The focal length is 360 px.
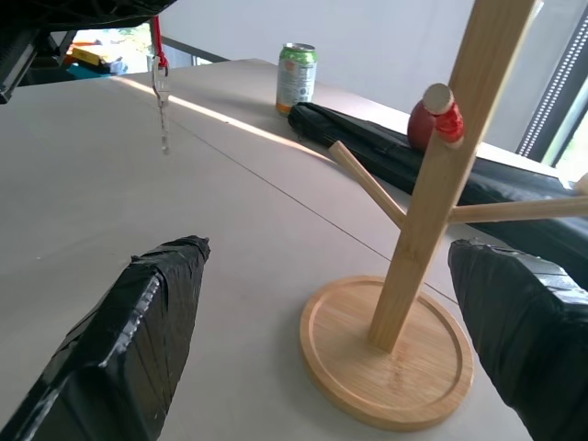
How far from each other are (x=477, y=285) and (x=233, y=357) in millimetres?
181

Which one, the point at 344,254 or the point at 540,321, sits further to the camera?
the point at 344,254

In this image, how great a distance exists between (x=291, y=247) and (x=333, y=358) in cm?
12.1

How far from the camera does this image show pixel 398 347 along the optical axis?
9.26 inches

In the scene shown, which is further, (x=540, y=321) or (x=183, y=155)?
(x=183, y=155)

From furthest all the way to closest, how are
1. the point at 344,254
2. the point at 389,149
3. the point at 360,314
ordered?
the point at 389,149, the point at 344,254, the point at 360,314

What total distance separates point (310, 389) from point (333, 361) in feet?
0.070

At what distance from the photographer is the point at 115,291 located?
0.216 ft

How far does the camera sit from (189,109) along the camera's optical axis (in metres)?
0.578

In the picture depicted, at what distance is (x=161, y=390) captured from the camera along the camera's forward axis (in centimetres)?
7.1

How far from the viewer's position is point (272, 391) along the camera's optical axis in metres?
0.216

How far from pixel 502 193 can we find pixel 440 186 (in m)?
0.247

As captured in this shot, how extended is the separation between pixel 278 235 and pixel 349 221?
7.6cm

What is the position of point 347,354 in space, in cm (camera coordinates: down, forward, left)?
(8.5, 22.9, -3.8)

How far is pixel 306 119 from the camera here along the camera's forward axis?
0.516 metres

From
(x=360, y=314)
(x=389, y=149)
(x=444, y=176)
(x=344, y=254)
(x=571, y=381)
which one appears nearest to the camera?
(x=571, y=381)

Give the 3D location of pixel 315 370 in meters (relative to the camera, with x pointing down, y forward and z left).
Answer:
(0.091, 0.218, -0.016)

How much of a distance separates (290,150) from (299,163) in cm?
3.8

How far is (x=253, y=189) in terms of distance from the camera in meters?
0.401

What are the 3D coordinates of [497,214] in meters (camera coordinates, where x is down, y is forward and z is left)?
(-0.003, 0.166, -0.097)

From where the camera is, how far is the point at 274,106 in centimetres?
62.2

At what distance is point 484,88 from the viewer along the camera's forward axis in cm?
14.6
